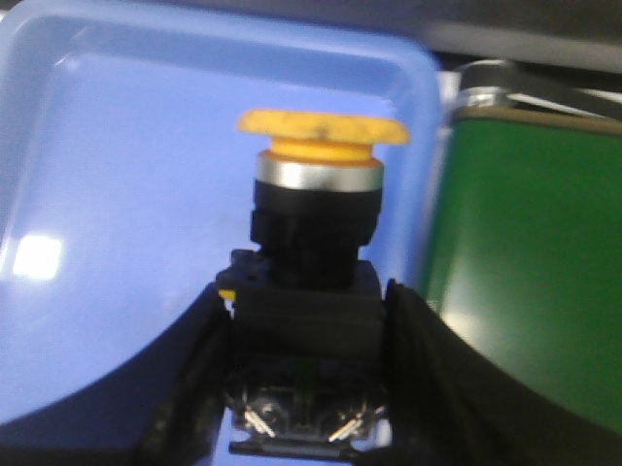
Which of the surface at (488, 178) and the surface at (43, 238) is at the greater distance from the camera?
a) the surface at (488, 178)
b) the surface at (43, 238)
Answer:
b
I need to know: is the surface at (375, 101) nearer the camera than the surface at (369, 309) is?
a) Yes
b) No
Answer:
b
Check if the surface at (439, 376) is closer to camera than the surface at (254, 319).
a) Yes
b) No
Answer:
a
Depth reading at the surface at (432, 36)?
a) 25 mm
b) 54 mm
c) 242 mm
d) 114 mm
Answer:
c
